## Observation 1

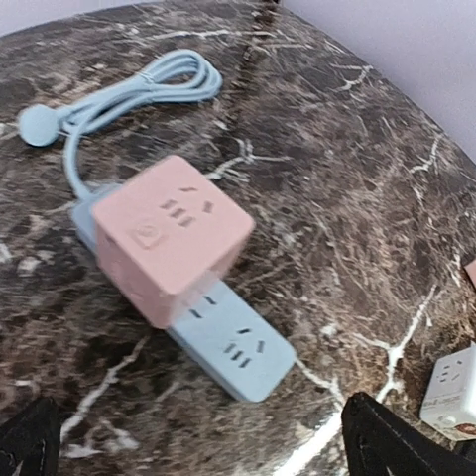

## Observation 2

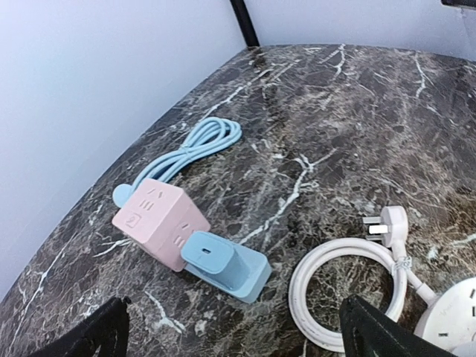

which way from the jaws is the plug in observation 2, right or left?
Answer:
Left.
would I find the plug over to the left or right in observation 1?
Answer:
Right.
